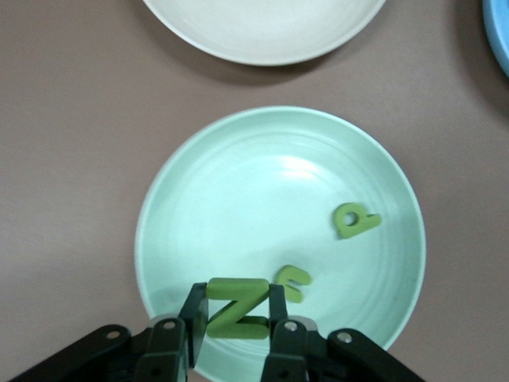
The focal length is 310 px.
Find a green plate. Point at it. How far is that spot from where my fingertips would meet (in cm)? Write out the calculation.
Where the fingertips would meet: pixel (237, 311), depth ≈ 16.4 cm
Green plate: pixel (241, 204), depth ≈ 23.1 cm
Ahead = object depth − fingertip depth = 23.1 − 16.4 = 6.7 cm
Right of the fingertips ≈ -0.1 cm
Down from the fingertips ≈ -5.4 cm
Distance = √(ahead² + right² + down²) = √(6.7² + (-0.1)² + (-5.4)²) = 8.6 cm
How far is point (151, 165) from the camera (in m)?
0.230
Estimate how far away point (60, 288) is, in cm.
22.6
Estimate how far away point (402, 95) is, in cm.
24.1
